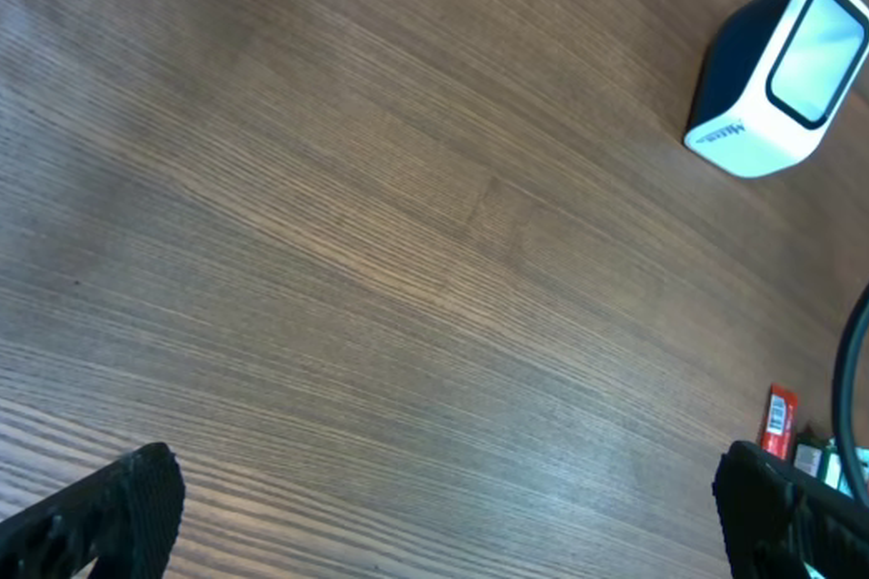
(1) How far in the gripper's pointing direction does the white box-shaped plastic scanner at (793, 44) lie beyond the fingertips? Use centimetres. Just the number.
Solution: 33.4
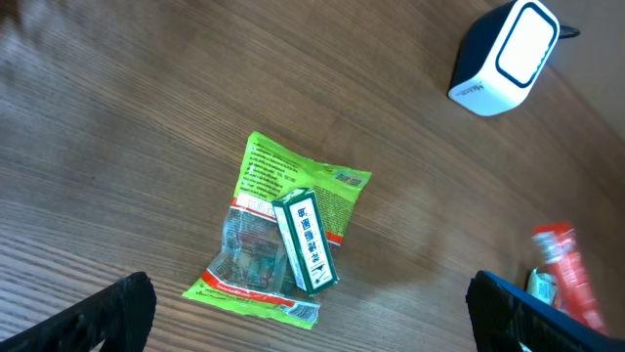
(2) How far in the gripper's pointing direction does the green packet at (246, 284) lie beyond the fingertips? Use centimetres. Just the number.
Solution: 14.0
